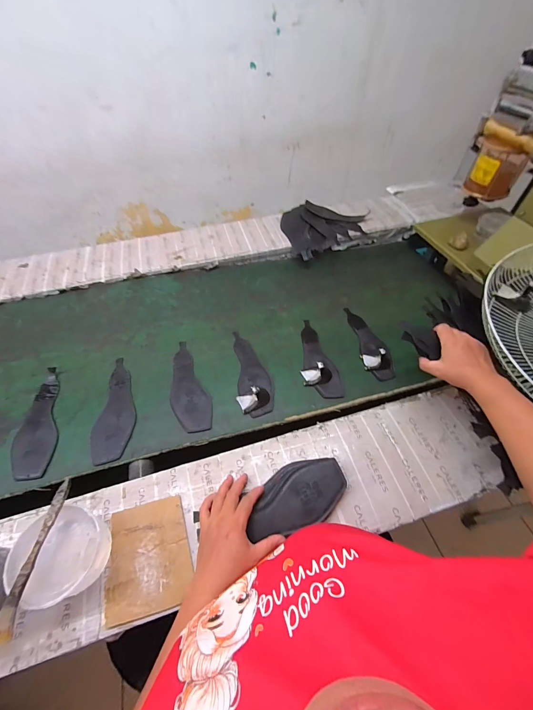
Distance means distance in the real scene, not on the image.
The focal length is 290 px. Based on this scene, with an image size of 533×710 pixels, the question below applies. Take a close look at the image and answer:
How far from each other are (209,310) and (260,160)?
4.031 ft

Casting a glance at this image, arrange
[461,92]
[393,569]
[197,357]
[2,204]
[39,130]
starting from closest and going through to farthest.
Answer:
1. [393,569]
2. [197,357]
3. [39,130]
4. [2,204]
5. [461,92]

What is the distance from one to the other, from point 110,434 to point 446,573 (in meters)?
0.570

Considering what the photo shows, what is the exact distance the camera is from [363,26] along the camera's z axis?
1283mm

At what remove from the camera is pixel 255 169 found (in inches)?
62.79

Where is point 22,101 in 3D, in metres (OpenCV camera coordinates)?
(-1.028, -1.067, 1.215)

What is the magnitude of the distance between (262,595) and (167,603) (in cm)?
23.5

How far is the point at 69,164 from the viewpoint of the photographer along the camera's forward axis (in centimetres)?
138.1

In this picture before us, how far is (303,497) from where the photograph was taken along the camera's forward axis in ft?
1.536

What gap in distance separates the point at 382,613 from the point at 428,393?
48.0cm

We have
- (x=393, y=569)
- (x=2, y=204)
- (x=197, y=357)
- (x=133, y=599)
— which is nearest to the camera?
(x=393, y=569)

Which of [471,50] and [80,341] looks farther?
[471,50]

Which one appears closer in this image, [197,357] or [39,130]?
[197,357]

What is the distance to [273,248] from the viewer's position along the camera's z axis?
0.928 meters

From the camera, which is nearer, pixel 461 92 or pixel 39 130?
pixel 39 130

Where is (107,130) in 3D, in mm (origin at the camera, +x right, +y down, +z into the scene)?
(-722, -1017, 1309)

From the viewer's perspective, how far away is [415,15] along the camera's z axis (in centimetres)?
133.9

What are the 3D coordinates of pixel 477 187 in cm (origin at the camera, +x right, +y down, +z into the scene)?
(66.0, -52.3, 90.4)

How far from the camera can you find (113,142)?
1.343m

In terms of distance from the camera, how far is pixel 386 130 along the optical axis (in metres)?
1.639

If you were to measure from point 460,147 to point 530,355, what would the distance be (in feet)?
6.295

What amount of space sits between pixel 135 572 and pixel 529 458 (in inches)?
22.21

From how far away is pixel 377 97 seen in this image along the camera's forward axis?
4.979ft
